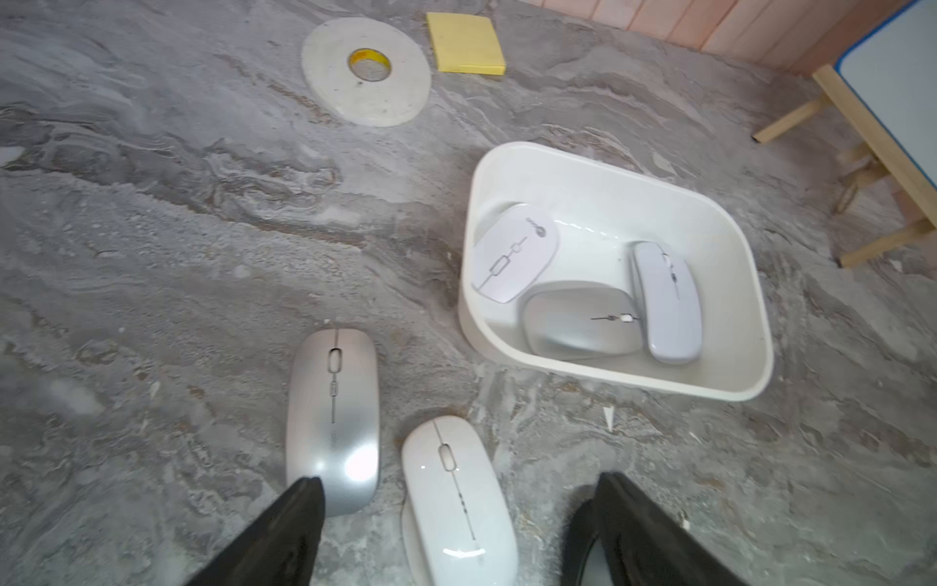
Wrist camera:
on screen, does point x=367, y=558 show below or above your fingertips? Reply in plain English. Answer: In the camera image, point x=367, y=558 is below the fingertips.
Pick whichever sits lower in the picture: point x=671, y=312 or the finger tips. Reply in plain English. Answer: In the picture, the finger tips appear lower than point x=671, y=312.
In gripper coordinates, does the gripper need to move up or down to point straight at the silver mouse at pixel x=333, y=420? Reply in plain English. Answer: To aim directly at the silver mouse at pixel x=333, y=420, the end effector must shift, in its own frame, down.
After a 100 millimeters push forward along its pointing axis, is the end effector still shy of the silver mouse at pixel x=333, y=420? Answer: Nope.
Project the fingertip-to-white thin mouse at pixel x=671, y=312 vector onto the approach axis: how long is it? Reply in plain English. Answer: Roughly 190 millimeters.
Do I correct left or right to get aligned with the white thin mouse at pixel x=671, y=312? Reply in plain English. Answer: For the white thin mouse at pixel x=671, y=312, it's right.
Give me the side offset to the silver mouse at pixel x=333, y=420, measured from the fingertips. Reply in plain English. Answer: Best guess: 77 millimeters left.
